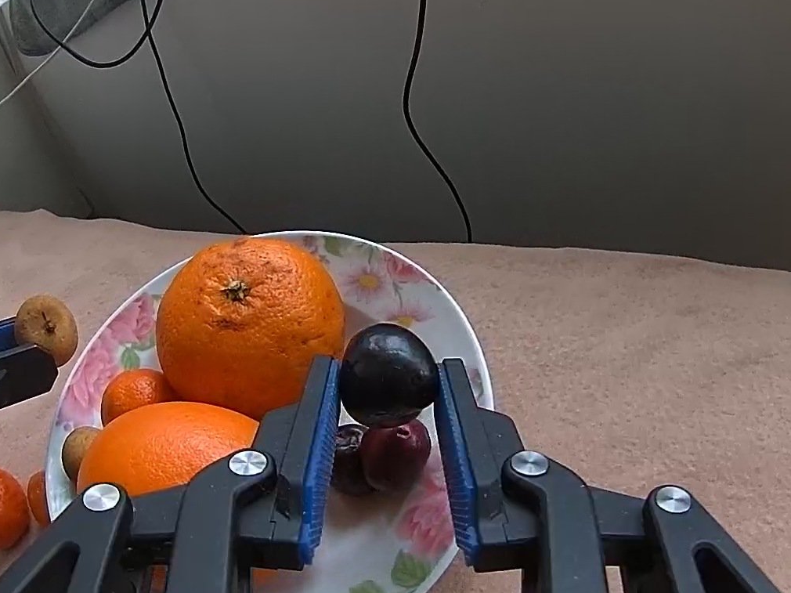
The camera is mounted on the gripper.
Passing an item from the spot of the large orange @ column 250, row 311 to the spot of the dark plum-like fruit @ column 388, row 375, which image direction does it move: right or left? Right
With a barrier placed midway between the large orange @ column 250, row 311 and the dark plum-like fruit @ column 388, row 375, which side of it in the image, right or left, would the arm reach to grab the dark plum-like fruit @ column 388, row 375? Right
